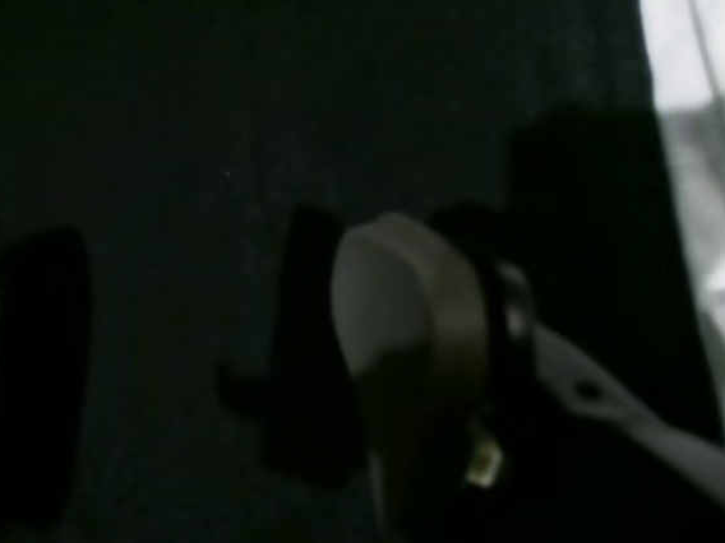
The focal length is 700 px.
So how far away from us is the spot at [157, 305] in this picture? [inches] 9.5 inches
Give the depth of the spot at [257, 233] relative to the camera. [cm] 21.4 centimetres
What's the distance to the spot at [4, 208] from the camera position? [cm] 30.2 centimetres
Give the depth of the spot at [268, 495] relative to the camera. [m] 0.211 metres
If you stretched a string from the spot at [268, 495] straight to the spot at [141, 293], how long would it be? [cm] 8.8 centimetres
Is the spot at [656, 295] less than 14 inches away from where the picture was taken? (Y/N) Y
